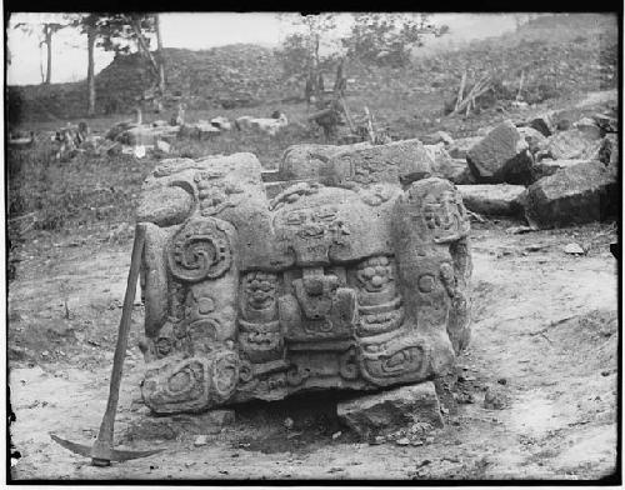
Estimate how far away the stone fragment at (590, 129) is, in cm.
1221.9
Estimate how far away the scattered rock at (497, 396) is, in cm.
718.8
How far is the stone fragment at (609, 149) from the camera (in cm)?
1050.8
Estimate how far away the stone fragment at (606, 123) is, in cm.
1180.5
